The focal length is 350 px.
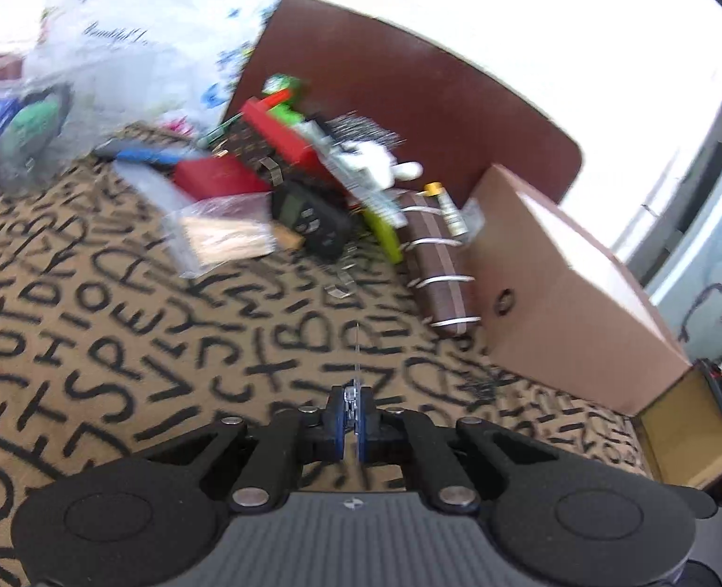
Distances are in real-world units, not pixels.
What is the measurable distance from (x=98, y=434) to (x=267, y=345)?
12.1 centimetres

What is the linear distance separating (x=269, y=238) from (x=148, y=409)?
18.0 cm

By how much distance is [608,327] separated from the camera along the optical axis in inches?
10.08

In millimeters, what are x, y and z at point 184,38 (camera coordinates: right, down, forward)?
(-236, -355, 337)

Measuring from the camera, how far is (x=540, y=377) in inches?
12.20

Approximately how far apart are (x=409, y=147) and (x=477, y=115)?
0.104 metres

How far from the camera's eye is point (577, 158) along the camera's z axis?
41.9cm

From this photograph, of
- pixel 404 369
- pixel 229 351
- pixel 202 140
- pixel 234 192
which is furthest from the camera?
pixel 202 140

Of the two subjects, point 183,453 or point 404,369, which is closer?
point 183,453

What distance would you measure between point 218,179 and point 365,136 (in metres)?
0.162

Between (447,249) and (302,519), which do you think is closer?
(302,519)

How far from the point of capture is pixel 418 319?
309 mm

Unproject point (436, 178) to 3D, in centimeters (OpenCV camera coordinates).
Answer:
(10.5, -16.0, 45.8)

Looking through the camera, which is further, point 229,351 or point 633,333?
point 633,333

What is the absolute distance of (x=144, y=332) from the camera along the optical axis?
0.598 feet

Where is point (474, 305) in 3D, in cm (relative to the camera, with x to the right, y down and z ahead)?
(10.7, 1.1, 31.8)

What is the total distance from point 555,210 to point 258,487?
21.06 inches

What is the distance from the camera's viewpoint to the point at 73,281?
17.7 centimetres

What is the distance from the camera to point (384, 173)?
1.060 feet

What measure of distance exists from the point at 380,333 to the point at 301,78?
0.342 meters

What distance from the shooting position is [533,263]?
0.277 m

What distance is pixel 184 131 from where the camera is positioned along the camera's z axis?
1.390 feet

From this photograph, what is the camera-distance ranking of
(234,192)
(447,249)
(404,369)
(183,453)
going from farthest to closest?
(447,249), (234,192), (404,369), (183,453)
